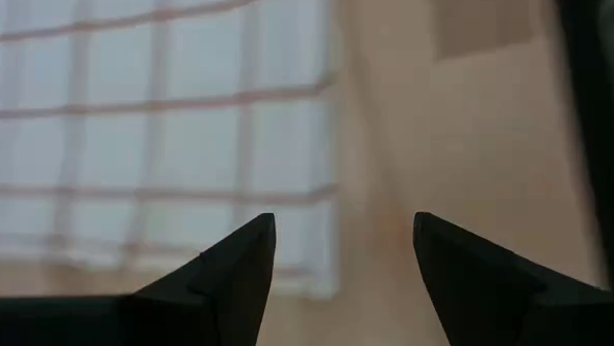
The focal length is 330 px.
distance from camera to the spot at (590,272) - 13.6 cm
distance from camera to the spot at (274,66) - 18.2 cm
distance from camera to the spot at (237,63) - 18.8 cm
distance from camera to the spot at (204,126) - 19.2 cm
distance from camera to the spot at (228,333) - 6.6 cm
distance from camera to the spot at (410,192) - 15.7 cm
